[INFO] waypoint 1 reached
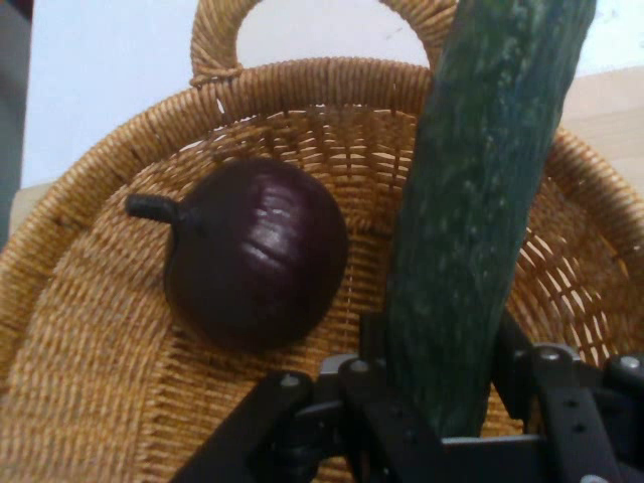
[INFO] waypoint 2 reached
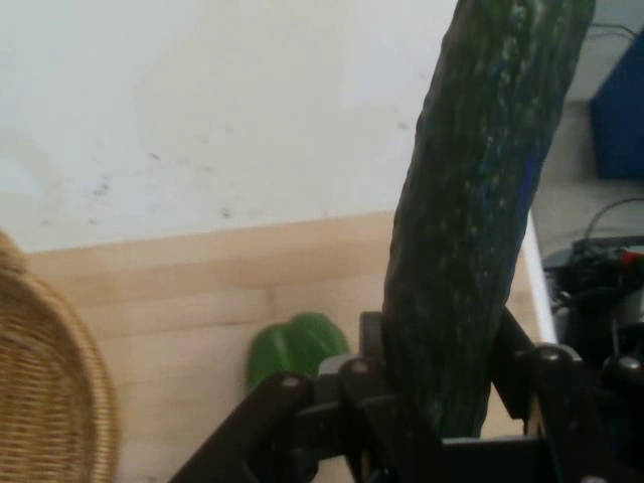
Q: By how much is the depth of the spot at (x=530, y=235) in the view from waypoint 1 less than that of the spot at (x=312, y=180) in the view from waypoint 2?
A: 22.3 cm
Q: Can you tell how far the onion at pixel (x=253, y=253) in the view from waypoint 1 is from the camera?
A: 21.9 cm
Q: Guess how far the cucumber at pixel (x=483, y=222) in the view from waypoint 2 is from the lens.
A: 14.6 cm
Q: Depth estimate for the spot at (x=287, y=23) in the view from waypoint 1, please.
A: 34.6 cm
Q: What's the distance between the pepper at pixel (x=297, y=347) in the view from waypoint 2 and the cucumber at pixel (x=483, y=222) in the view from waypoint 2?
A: 23.9 cm
